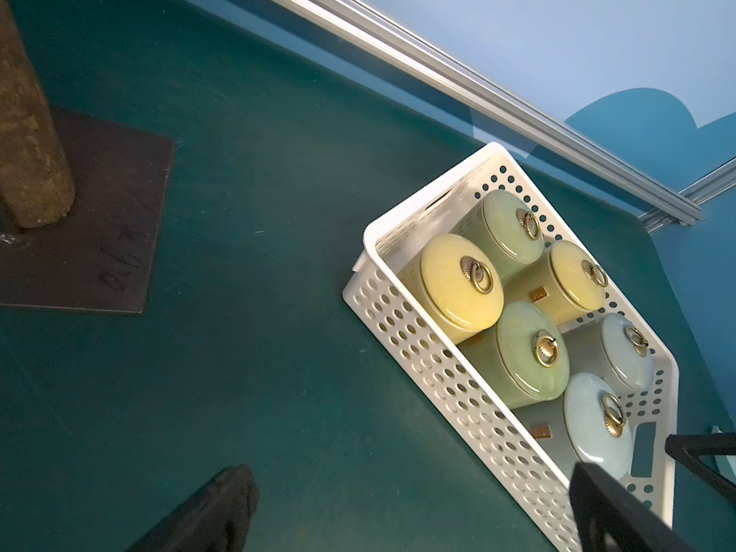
When the gripper slides sideways to push the tea canister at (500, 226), which side of the gripper leads, left or right, from the camera's view?
right
If this image were rotated 180 degrees, which side of the gripper would the tea canister be on, right or left?
left
